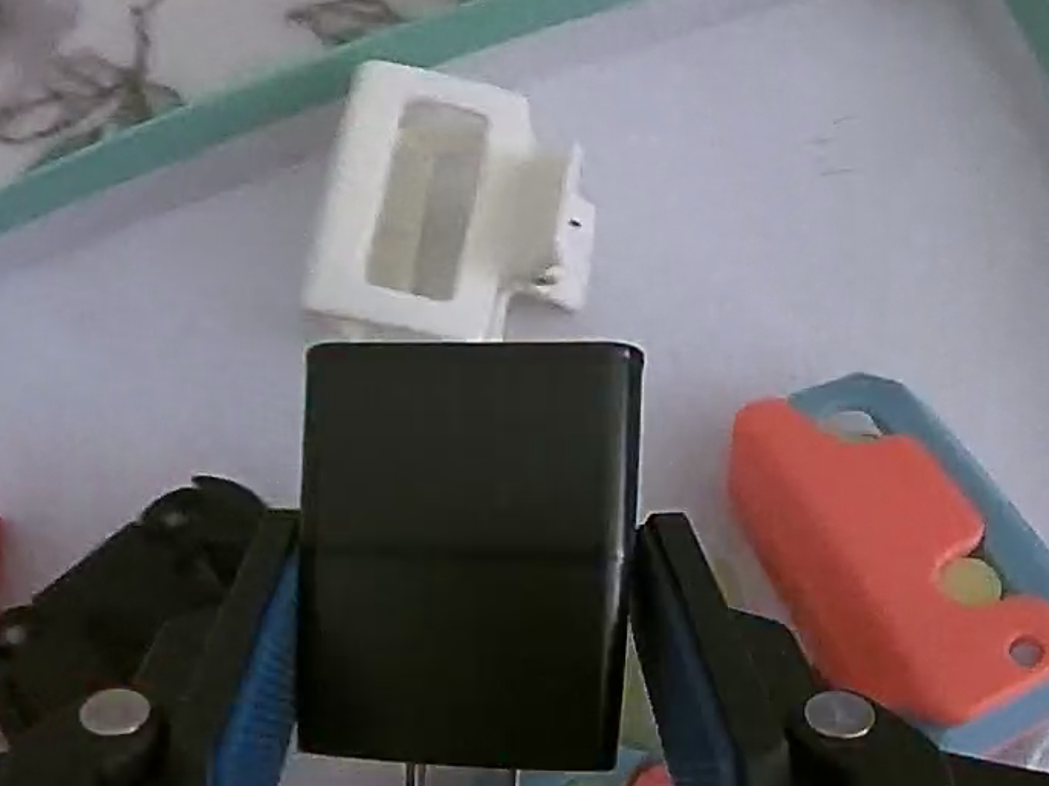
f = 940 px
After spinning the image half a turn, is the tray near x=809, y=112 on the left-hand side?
yes
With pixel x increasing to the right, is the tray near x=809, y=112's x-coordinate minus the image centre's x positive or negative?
positive
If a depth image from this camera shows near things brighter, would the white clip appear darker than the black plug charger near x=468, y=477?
yes
